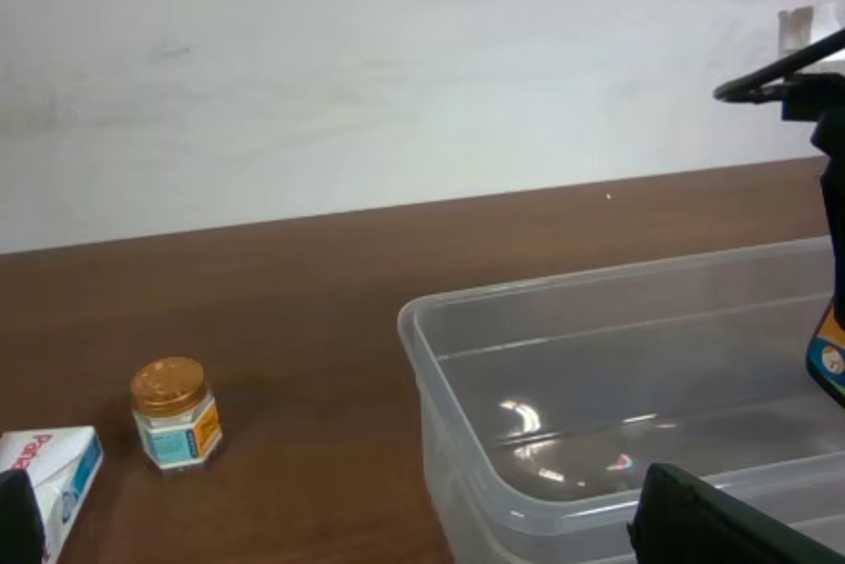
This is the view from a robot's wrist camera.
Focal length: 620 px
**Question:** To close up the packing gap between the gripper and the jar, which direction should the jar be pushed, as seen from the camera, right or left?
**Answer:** Right.

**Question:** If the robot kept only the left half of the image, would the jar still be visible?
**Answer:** Yes.

